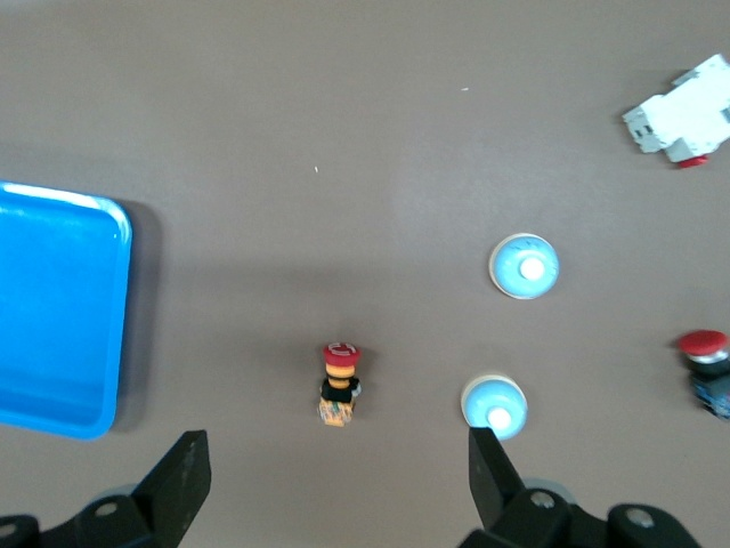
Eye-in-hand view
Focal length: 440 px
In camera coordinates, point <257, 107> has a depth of 46 cm.
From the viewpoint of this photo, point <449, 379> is 46 cm away.
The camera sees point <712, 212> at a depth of 42 cm.
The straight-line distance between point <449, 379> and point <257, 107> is 35 cm.
